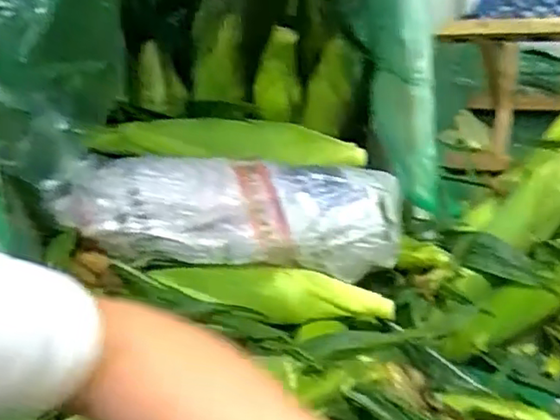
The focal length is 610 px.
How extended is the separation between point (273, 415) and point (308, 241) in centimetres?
29.4

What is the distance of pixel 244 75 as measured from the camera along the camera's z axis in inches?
29.39

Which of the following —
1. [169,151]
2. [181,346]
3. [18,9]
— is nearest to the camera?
[181,346]

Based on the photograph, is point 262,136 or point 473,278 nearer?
point 473,278

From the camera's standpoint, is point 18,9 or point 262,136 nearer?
point 18,9

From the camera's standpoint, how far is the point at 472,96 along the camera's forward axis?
1.232m

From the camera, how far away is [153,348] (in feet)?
1.097

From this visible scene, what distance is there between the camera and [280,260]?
0.622 m

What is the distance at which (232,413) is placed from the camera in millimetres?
325

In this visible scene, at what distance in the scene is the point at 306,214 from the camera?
2.009 feet

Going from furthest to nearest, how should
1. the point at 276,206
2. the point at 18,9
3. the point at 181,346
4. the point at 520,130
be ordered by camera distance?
the point at 520,130 > the point at 276,206 > the point at 18,9 > the point at 181,346

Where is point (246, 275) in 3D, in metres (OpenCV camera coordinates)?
(-0.031, 0.065, 0.622)

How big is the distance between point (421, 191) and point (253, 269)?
217mm

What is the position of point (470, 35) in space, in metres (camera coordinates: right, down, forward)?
(0.264, -0.243, 0.818)

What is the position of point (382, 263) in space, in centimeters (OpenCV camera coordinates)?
(10.8, 5.6, 63.1)

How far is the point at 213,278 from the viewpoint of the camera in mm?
626

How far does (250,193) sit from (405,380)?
9.30 inches

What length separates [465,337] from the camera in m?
0.620

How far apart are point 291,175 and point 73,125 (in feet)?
0.653

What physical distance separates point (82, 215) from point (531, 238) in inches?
17.75

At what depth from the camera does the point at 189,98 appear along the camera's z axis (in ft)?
2.389

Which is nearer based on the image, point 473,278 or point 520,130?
point 473,278

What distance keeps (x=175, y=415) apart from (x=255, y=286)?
0.293m
